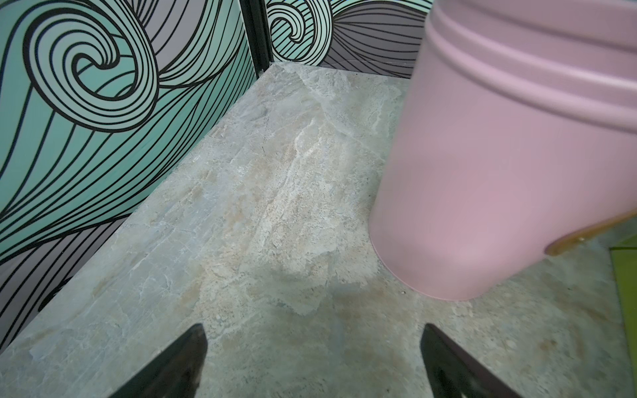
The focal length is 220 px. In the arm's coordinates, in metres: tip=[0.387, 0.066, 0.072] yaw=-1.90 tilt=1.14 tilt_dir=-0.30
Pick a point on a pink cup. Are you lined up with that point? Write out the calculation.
Pink cup: pixel (500, 155)
Spot straight below the gripper: (318, 355)
Offset right in the picture ≈ 0.068 m
Offset up in the picture ≈ 0.040 m
Picture right, in the arm's axes = (cos(yaw), sin(yaw)) = (cos(-1.90), sin(-1.90)) = (-0.323, -0.946)
Picture up, in the arm's axes = (-sin(yaw), cos(yaw)) = (0.946, -0.323)
Move = offset right × picture right + offset up × picture up = 0.068 × (-0.323, -0.946) + 0.040 × (0.946, -0.323) = (0.016, -0.077) m
Target = tip + move = (0.387, 0.066) + (0.016, -0.077) = (0.403, -0.011) m
Length of the move = √(0.016² + (-0.077)²) = 0.079 m
Lined up (within 0.02 m)? 0.079 ≥ 0.02, so no
